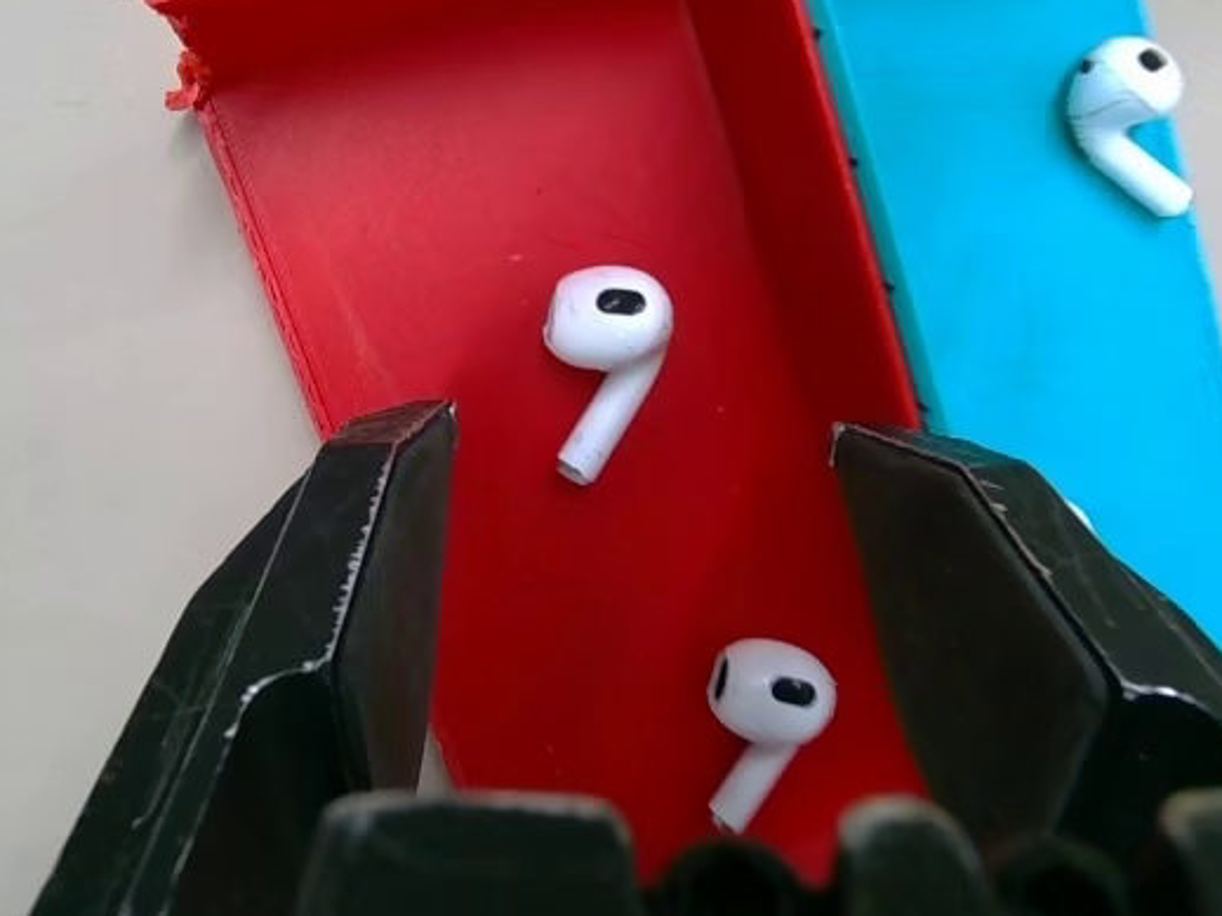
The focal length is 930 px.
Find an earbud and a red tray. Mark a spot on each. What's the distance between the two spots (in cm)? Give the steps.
Earbud: pixel (1128, 83), depth: about 14.7 cm
Red tray: pixel (460, 107), depth: about 13.4 cm
Offset across the image: about 10.5 cm
Depth offset = 14.7 - 13.4 = 1.3 cm
Distance = sqrt(offset across the image^2 + depth offset^2) = sqrt(10.5^2 + 1.3^2) = 10.6 cm
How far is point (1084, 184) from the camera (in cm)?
15.7
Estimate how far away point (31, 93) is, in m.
0.126
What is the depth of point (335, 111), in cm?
13.1
